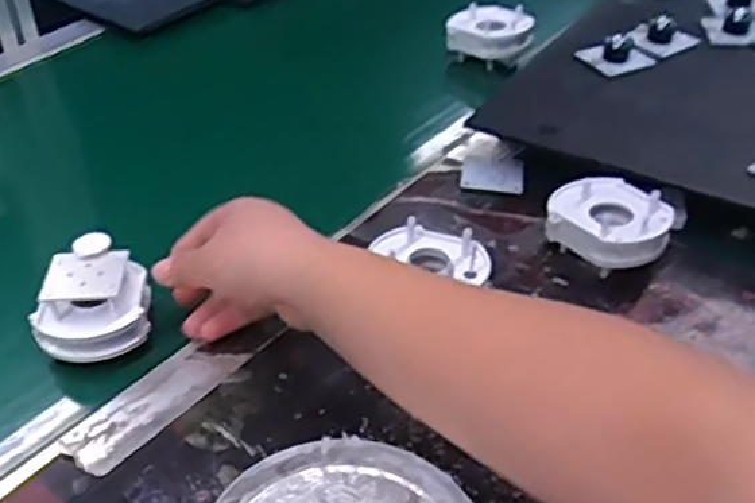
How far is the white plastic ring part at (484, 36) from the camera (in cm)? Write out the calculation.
Endpoints: (444, 32), (534, 32)
Actual size ≈ 7.9 cm
Size in the image = 534 - 444 = 90 px
Focal length ≈ 810 px
Depth = focal length * actual size / size in the image = 810 * 7.9 / 90 = 71.1 cm
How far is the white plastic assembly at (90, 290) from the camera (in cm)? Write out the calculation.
Endpoints: (90, 232), (90, 364)
Actual size ≈ 7.7 cm
Size in the image = 364 - 232 = 132 px
Depth = focal length * actual size / size in the image = 810 * 7.7 / 132 = 47.2 cm
